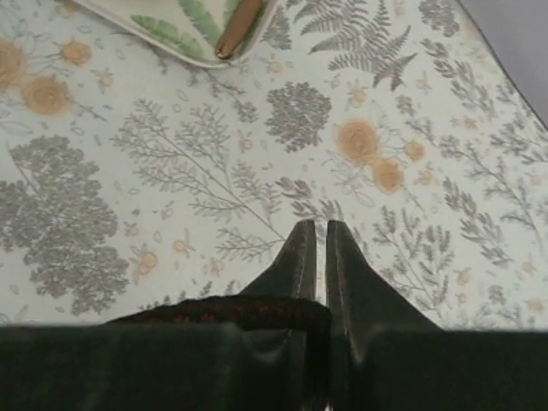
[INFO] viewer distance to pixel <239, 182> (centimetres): 44
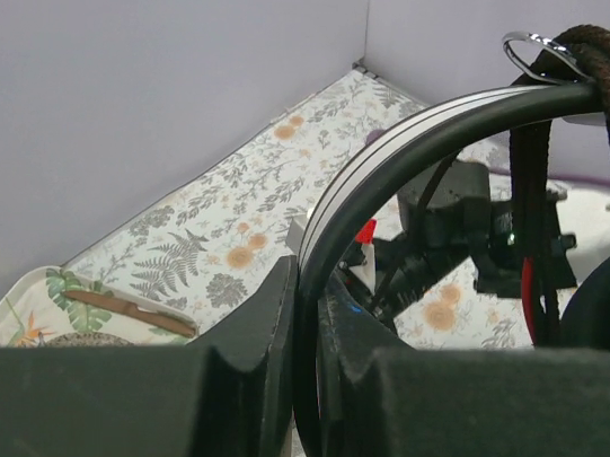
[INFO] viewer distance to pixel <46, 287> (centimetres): 67
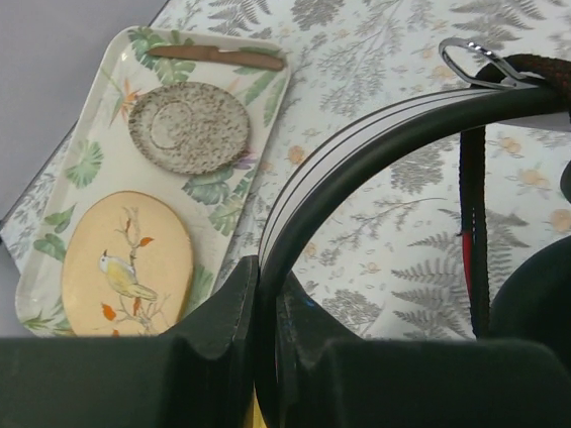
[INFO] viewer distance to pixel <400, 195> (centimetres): 39
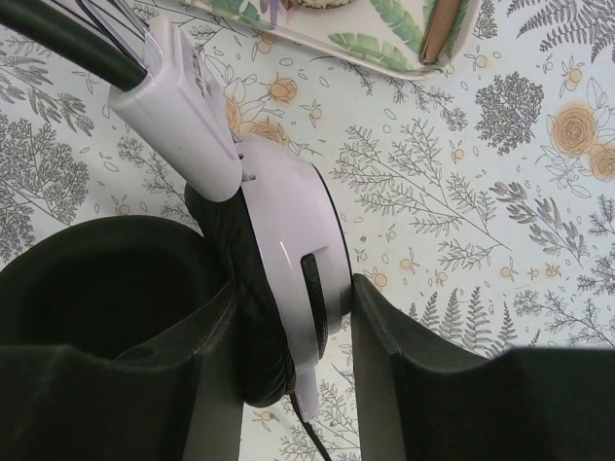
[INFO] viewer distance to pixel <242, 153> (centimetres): 12
